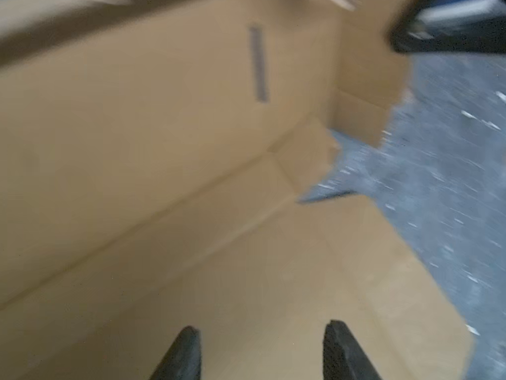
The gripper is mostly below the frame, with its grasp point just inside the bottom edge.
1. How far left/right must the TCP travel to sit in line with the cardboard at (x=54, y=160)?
left: 11 cm
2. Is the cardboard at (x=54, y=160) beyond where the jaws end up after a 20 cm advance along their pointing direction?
no
